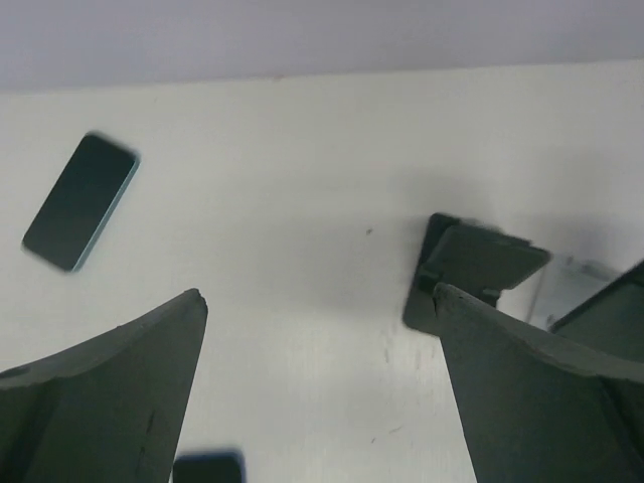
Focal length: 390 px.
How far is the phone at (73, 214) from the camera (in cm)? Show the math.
Actual span: about 14.2 cm
Endpoints: (47, 260), (114, 142)
Span in the image = sqrt((114 - 47)^2 + (260 - 142)^2) = 136 px
Depth = focal length * actual span / span in the image = 390 * 14.2 / 136 = 40.7 cm
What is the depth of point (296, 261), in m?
0.389
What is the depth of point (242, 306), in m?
0.390
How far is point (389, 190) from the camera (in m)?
0.387
